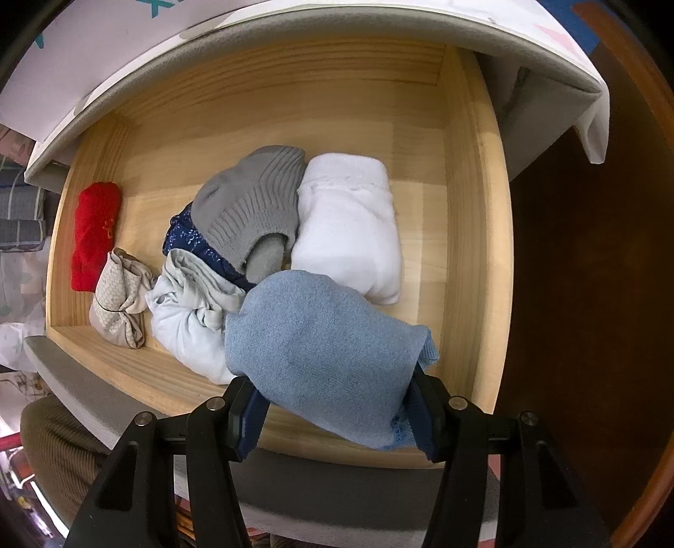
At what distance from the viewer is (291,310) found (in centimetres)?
9.7

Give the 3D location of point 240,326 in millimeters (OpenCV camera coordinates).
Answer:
(-38, 16, 98)

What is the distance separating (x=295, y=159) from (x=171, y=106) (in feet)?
0.780

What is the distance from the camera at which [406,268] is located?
196mm

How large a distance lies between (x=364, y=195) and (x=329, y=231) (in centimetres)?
3.6

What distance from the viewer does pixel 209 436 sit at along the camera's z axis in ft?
0.199

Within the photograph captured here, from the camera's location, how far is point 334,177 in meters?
0.164

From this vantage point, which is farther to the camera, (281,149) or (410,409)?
(281,149)

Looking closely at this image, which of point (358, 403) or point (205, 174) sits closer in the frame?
point (358, 403)

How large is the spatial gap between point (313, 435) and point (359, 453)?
2.6 cm

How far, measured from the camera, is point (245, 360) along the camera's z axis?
0.093m

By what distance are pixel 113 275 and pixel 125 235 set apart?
0.300 ft

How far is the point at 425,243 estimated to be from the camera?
0.194m

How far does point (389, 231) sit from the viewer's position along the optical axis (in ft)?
0.554

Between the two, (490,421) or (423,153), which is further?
(423,153)

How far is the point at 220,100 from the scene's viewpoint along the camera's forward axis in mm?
224

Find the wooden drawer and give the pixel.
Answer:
(476, 211)

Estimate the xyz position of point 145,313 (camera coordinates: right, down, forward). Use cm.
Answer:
(-20.2, 2.8, 22.1)
